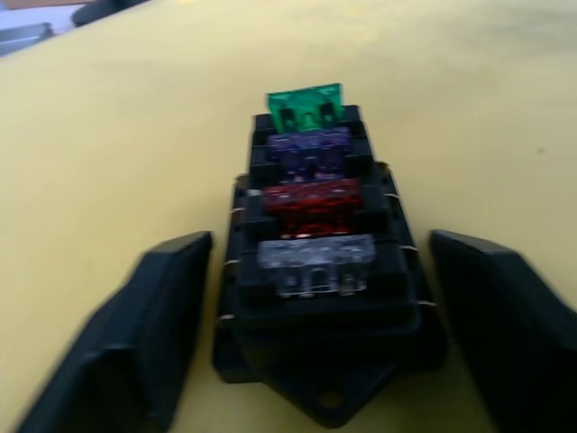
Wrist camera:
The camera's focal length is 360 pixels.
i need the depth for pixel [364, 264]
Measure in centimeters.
6.8
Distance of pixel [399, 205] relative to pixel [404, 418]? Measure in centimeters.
5.5
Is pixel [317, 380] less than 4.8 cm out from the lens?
No
